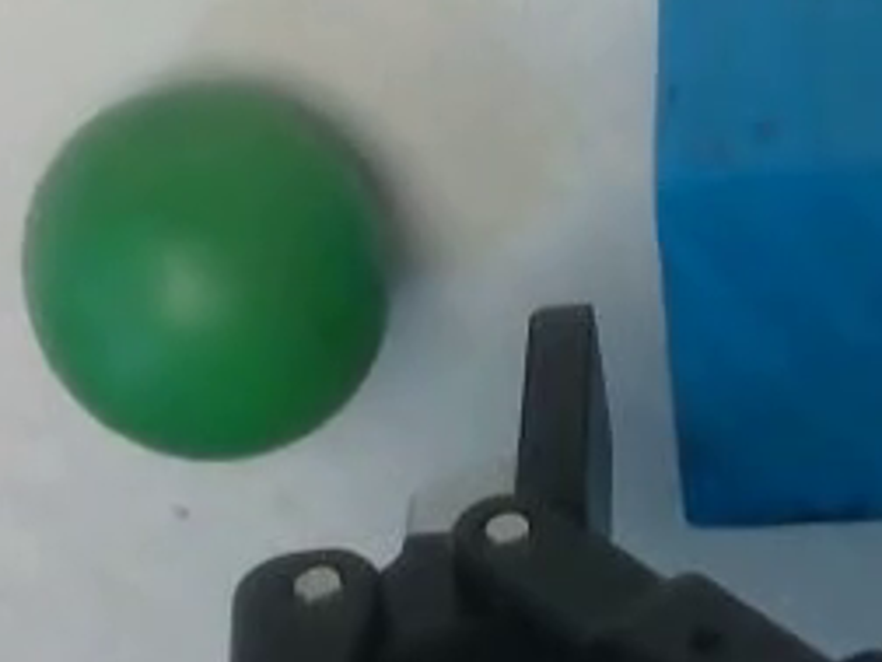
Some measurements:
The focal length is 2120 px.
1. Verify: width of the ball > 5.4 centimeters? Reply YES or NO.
NO
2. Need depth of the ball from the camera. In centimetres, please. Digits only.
23.7
